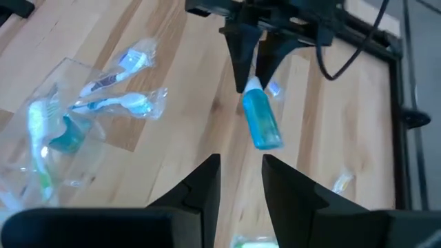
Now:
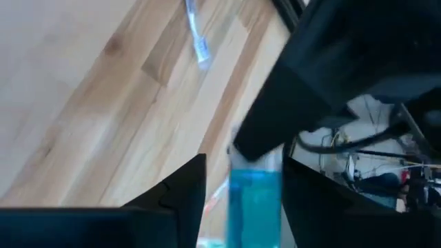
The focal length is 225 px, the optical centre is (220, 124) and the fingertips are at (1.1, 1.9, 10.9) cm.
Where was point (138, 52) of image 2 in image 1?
[231, 102]
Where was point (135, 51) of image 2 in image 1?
[229, 102]
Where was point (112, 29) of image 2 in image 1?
[213, 95]
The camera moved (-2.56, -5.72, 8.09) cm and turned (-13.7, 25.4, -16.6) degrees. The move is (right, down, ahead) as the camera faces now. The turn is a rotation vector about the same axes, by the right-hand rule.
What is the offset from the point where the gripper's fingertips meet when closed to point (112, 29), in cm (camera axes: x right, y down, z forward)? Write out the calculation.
Same point in image 1: (213, 95)
Lens distortion: small
With the camera's turn undone = (213, 95) rotated by (13.7, -25.4, 16.6) degrees = (121, 13)
Disparity in y = 13 - 29 = -16 px
Pixels from centre = 13 - 124 = -111 px
Depth = (focal length × move down - pixels from centre × move ahead) / disparity = (225 × (-5.72) - (-111) × 8.09) / (-16) = (-1287 - (-897.99)) / (-16) = -389.01 / (-16) = 24.3 cm
Right of the camera = (x - centre x) × depth / focal length = (112 - 220) × 24.3 / 225 = -11.7 cm
Down from the camera = (y - centre y) × depth / focal length = (29 - 124) × 24.3 / 225 = -10.3 cm
Offset = (right, down, depth) - fingertips = (-11.7, -10.3, 24.3) - (1.1, 1.9, 10.9) = (-12.8, -12.2, 13.4) cm
Between the fingers? no
